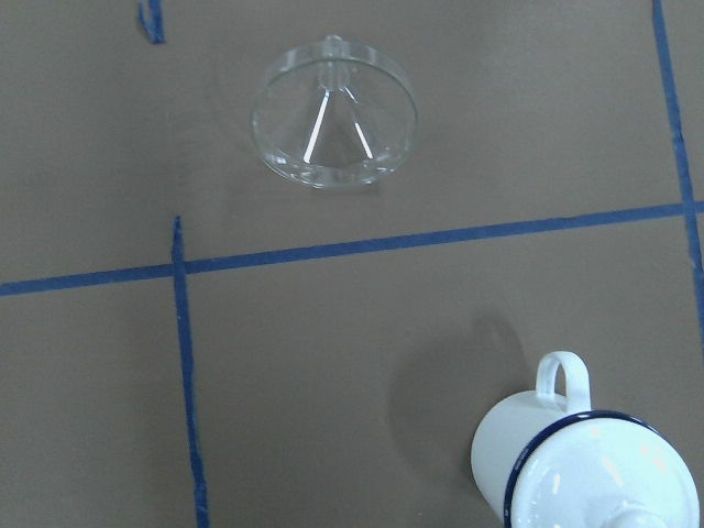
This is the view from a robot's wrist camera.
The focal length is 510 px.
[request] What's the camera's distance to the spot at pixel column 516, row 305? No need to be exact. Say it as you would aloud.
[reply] Forty centimetres
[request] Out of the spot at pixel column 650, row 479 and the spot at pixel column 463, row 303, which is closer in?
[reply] The spot at pixel column 650, row 479
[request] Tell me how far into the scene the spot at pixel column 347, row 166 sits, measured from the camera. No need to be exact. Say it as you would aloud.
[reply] Forty centimetres
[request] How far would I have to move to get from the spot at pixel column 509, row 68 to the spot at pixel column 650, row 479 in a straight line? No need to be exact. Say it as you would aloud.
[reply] Thirty centimetres
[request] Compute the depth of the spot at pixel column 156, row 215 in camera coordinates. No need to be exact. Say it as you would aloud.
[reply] Thirty-nine centimetres
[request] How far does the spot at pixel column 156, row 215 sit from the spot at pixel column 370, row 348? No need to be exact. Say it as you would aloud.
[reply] Nineteen centimetres
